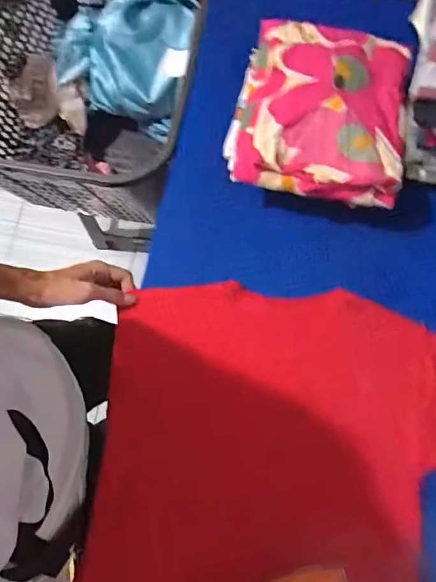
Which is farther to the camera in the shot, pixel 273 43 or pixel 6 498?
pixel 273 43

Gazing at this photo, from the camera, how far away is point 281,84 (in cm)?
54.6

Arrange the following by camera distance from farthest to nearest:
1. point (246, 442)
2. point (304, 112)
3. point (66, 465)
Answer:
point (246, 442) > point (304, 112) > point (66, 465)

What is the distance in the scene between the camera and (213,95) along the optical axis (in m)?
0.620

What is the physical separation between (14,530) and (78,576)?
30.8cm

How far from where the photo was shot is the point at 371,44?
57.4 centimetres

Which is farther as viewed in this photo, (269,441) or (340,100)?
(269,441)

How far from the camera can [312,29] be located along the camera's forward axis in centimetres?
56.2

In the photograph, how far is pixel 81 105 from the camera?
2.965 feet

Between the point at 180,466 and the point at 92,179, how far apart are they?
44.0 centimetres

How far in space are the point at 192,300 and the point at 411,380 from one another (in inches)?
11.54

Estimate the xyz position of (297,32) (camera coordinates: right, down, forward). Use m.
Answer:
(0.102, -0.332, 0.561)

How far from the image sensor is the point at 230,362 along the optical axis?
0.590 m

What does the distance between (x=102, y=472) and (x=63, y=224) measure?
92.8cm

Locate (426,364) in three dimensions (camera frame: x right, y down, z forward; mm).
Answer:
(258, 91, 542)

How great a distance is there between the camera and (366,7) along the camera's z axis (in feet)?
2.193

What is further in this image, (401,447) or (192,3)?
(192,3)

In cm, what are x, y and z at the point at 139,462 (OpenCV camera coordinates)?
(-11.8, 25.8, 65.6)

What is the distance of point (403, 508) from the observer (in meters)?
0.513

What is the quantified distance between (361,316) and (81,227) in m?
1.037

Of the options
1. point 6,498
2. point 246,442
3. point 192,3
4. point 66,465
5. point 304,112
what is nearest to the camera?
point 6,498

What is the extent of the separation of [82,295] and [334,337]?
0.316 meters

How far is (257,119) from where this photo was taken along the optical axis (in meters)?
0.536
